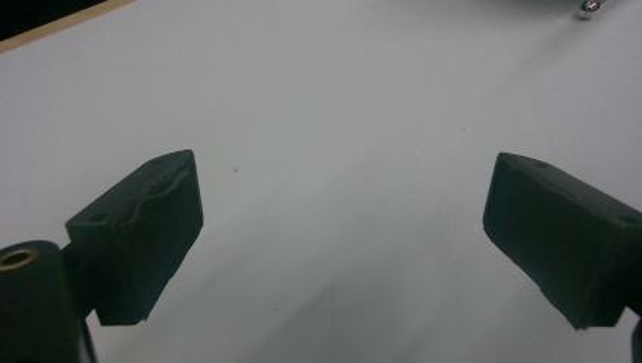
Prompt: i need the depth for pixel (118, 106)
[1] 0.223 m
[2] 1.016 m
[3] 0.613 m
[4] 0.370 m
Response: [1] 0.223 m

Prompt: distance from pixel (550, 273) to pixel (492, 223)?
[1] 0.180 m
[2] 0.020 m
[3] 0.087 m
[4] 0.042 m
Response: [2] 0.020 m

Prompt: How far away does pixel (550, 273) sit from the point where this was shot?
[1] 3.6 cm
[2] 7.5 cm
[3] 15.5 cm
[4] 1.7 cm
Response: [2] 7.5 cm

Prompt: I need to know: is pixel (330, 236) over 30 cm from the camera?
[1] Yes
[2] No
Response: [2] No

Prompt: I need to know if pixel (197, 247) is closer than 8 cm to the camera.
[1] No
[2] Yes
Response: [1] No

